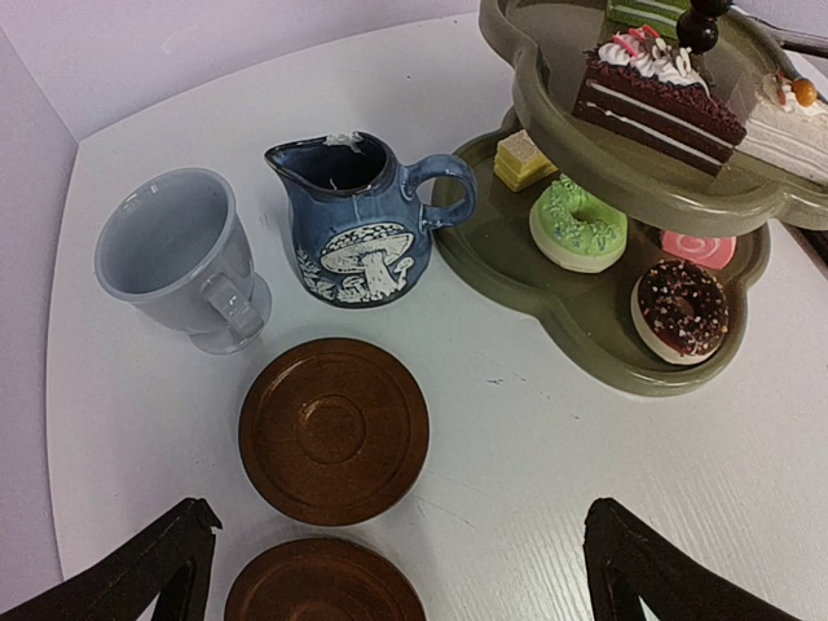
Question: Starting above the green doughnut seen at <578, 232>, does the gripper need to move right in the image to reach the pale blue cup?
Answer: No.

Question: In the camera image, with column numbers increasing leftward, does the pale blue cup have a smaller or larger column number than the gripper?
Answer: Larger.

